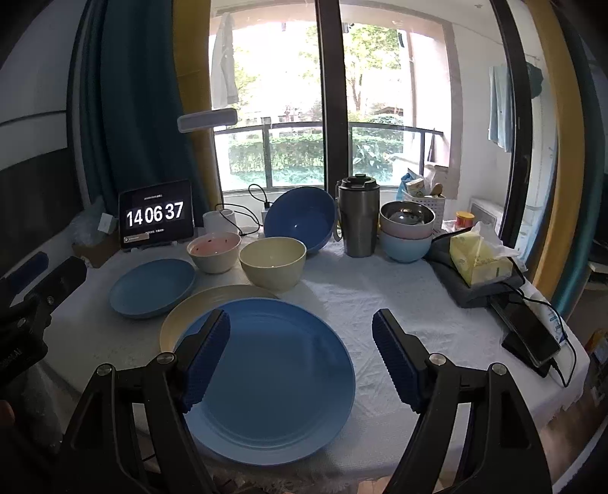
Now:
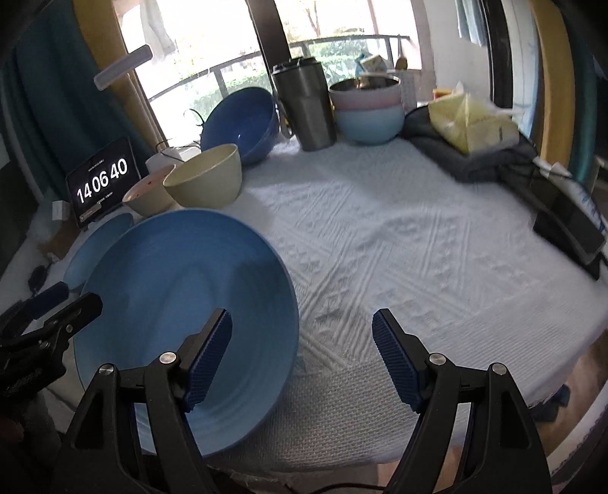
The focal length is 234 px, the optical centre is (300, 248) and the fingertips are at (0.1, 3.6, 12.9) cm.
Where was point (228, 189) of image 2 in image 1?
[292, 280]
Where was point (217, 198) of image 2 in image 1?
[284, 284]
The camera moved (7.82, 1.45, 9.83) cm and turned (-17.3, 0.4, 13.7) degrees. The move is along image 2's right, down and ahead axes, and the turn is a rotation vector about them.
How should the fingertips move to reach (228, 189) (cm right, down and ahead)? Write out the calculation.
In image 1: (292, 280)
Lens distortion: too large to triangulate
Depth ≈ 29.1 cm
Right of the camera ≈ -9.5 cm
Down from the camera ≈ -7.7 cm
From the fingertips = (right, down, depth) − fingertips = (-9.5, -7.7, 29.1) − (0.1, 3.6, 12.9) = (-9.6, -11.3, 16.2) cm
Between the fingers? no
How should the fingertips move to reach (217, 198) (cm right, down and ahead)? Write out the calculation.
In image 1: (284, 284)
Lens distortion: too large to triangulate
Depth ≈ 29.0 cm
Right of the camera ≈ -10.9 cm
Down from the camera ≈ -6.6 cm
From the fingertips = (right, down, depth) − fingertips = (-10.9, -6.6, 29.0) − (0.1, 3.6, 12.9) = (-11.0, -10.2, 16.1) cm
Between the fingers? no
